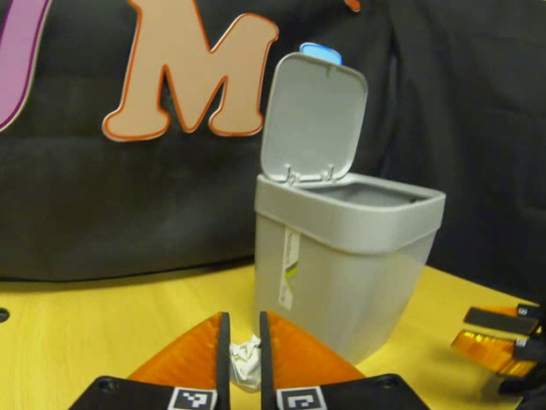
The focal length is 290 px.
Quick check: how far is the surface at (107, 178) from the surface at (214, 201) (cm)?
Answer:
20.6 centimeters
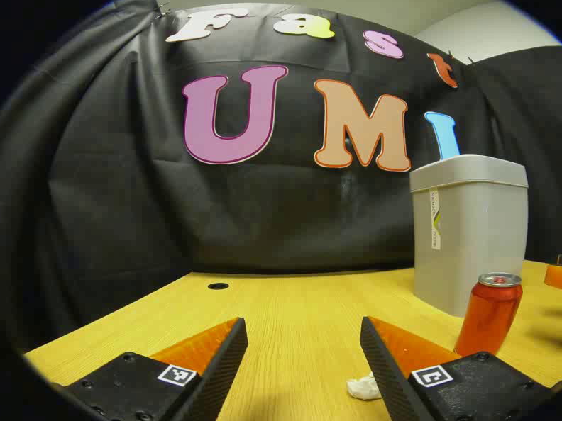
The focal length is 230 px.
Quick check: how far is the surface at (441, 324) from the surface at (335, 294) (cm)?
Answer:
23.9 centimeters
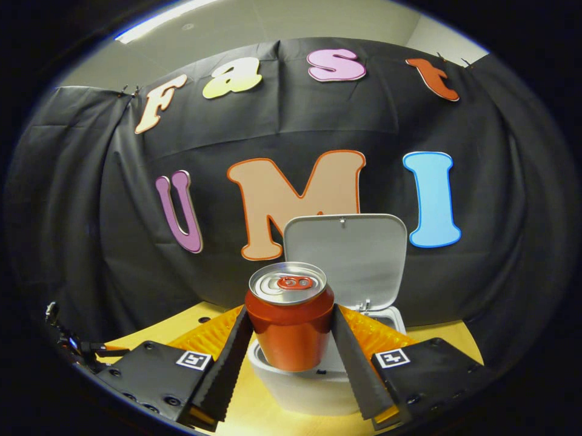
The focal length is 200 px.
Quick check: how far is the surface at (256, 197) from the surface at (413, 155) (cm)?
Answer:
44.5 centimeters
